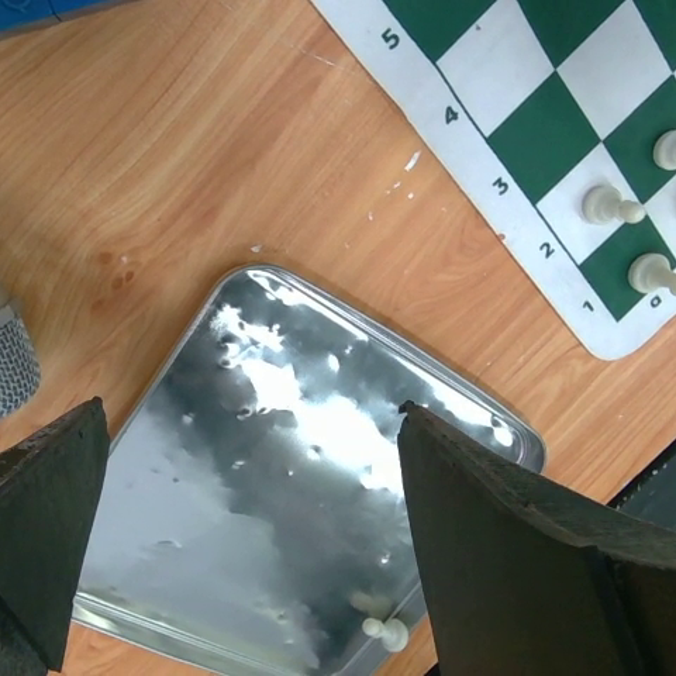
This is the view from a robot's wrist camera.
**Question:** Determine how far the end effector tips are from the shiny silver metal tray near (249, 555). (Unit: millimetres)
**Answer:** 164

**Question:** how much to nudge the hand left or right for the board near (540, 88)
(Unit: millimetres) Positive means right.
**Answer:** 111

**Question:** How far should the end effector advance along its axis to be level with the board? (Unit: millimetres)
**Answer:** 146

